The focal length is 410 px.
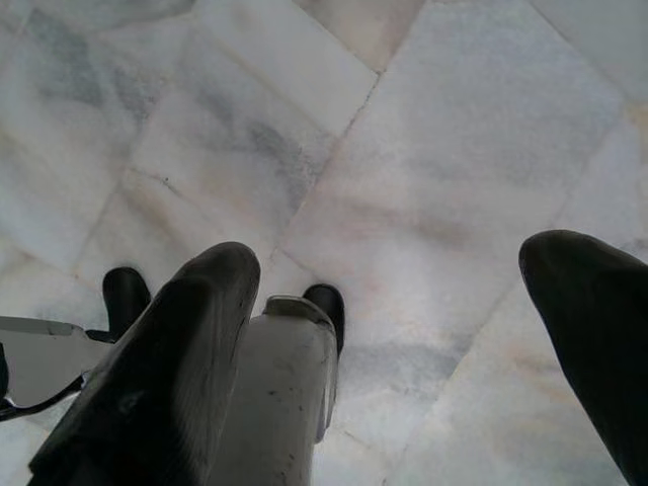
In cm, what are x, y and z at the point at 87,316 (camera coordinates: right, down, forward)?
(-37.9, 12.1, 64.3)

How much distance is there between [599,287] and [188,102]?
25.31 inches

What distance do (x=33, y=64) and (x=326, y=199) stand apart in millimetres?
513

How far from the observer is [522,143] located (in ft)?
1.927

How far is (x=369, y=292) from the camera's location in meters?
0.611

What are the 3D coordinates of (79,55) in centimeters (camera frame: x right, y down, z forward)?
(-38.5, -29.0, 63.0)

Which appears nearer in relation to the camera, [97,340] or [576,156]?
[97,340]

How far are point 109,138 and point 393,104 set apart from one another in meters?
0.440

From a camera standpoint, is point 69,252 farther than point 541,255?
Yes

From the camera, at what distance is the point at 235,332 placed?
0.085m

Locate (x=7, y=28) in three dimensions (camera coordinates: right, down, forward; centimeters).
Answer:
(-50.2, -33.5, 63.9)

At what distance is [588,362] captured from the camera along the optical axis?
0.077 meters

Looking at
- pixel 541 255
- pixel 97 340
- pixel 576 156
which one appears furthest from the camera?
pixel 576 156

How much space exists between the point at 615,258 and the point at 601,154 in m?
0.622

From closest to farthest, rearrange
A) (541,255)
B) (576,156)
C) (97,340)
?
(541,255), (97,340), (576,156)

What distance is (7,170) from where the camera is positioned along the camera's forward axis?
2.118ft

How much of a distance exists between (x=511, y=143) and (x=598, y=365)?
1.913 feet

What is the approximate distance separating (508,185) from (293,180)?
1.040 feet

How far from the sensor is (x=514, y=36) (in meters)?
0.582

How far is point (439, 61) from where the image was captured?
1.934 ft

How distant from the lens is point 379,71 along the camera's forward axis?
59.6cm

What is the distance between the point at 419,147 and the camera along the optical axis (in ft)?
1.958
